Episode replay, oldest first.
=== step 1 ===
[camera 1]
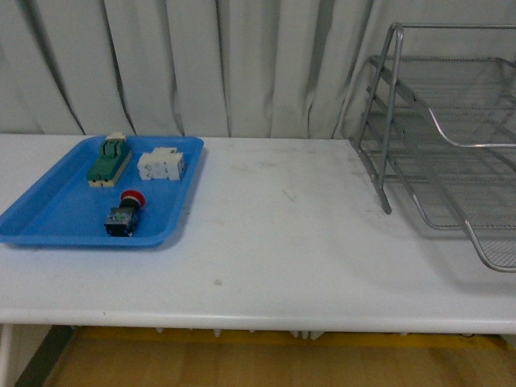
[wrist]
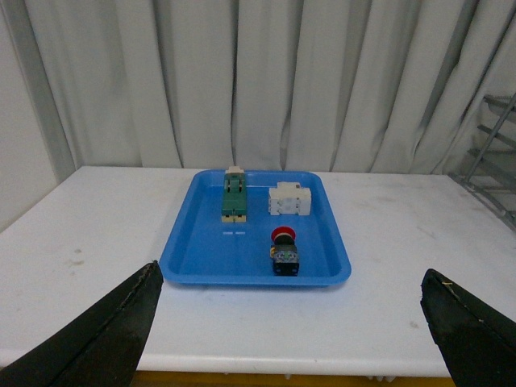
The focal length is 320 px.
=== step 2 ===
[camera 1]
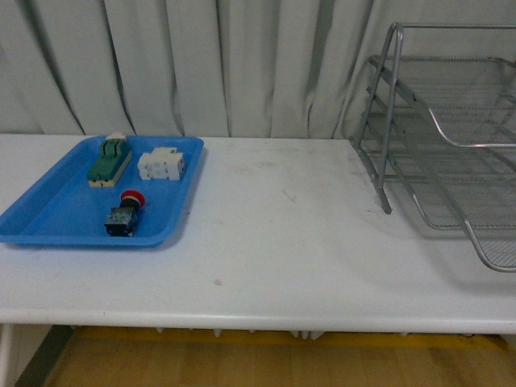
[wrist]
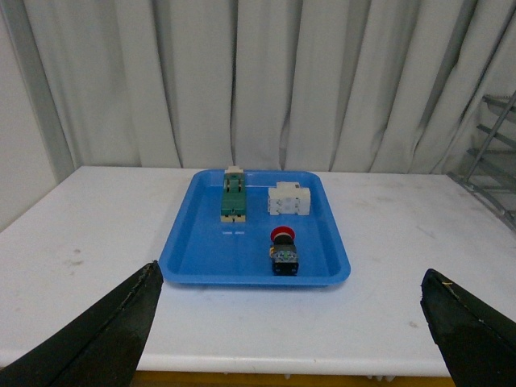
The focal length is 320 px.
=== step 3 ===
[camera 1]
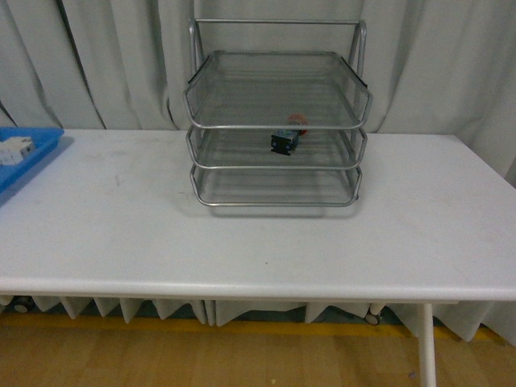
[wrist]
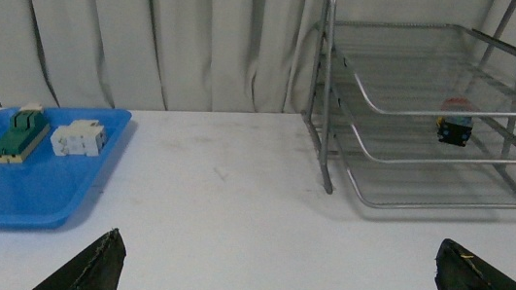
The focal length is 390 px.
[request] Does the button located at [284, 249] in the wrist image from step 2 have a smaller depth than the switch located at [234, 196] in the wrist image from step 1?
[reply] Yes
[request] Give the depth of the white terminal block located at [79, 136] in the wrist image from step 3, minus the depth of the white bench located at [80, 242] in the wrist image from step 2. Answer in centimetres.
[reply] 9.9 cm
